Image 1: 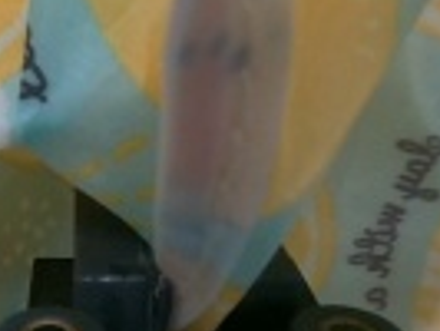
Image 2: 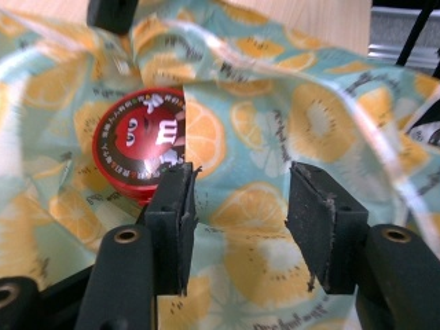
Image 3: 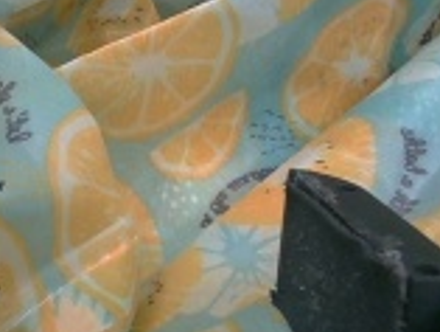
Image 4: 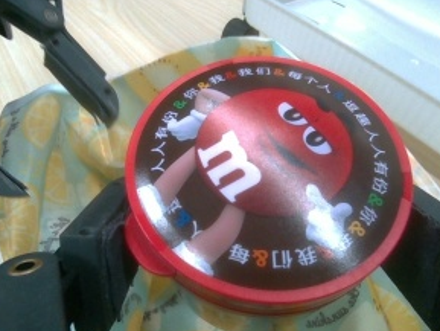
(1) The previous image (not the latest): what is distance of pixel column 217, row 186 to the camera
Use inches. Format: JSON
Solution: {"answer_in": 8.0}
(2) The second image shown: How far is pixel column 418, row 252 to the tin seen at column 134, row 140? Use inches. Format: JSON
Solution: {"answer_in": 5.2}
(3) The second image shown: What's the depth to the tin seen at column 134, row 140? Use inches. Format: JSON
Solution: {"answer_in": 6.2}
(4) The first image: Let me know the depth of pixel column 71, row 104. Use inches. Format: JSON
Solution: {"answer_in": 3.0}
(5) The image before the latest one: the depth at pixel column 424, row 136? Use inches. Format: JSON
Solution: {"answer_in": 7.5}
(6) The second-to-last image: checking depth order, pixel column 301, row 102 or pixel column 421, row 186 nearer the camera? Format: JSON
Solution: {"answer": "pixel column 421, row 186"}
